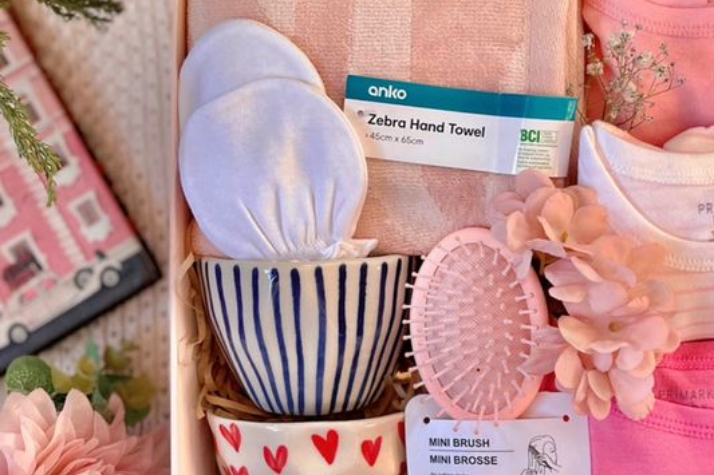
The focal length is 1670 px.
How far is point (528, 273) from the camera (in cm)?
61.2
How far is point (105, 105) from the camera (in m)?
0.735
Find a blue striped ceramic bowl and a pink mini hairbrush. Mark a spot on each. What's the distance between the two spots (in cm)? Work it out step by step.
Blue striped ceramic bowl: pixel (307, 328), depth ≈ 61.6 cm
Pink mini hairbrush: pixel (478, 367), depth ≈ 62.1 cm
Gap across the image ≈ 6.5 cm
Depth gap = 62.1 - 61.6 = 0.5 cm
Straight-line distance = sqrt(gap across the image^2 + depth gap^2) = sqrt(6.5^2 + 0.5^2) = 6.5 cm
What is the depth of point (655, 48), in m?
0.630
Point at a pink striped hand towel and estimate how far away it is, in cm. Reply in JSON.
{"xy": [413, 34], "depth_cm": 61.9}
